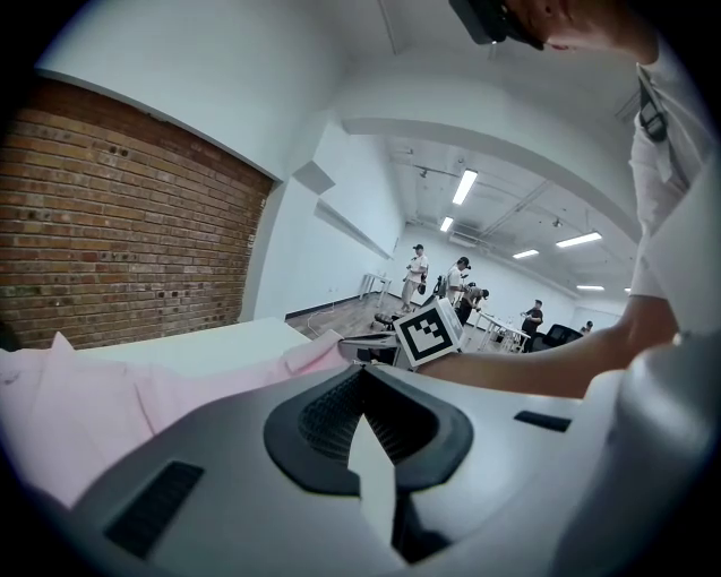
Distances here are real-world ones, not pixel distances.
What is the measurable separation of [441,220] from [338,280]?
4.119 metres

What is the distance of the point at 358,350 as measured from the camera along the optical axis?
0.271 m

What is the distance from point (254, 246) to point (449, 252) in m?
5.726

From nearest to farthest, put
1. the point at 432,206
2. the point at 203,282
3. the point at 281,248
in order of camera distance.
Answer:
the point at 203,282, the point at 281,248, the point at 432,206

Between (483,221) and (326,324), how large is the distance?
15.985ft

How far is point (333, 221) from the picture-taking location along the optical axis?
2.286 meters

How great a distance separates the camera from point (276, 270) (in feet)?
4.648

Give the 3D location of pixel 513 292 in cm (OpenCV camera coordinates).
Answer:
(520.6, 16.9, 469.8)

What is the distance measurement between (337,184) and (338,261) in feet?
4.278

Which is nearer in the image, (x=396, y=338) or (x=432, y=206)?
(x=396, y=338)

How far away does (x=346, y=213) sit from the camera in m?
2.276

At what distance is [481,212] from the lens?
358.3 centimetres

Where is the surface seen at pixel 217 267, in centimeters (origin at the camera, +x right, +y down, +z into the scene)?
(-107.7, -15.2, 106.9)

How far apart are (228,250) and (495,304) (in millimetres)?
6826

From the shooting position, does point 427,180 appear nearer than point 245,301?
No

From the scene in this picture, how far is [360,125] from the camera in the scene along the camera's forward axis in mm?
1134

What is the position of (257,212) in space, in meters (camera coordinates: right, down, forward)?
(-0.851, -0.627, 1.214)

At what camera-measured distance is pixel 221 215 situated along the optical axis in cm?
94.8

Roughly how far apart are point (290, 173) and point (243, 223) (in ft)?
1.771

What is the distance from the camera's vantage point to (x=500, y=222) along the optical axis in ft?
11.733

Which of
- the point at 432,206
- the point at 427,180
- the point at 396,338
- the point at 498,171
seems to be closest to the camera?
the point at 396,338

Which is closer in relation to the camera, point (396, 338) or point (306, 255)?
point (396, 338)

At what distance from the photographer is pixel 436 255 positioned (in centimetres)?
550.6
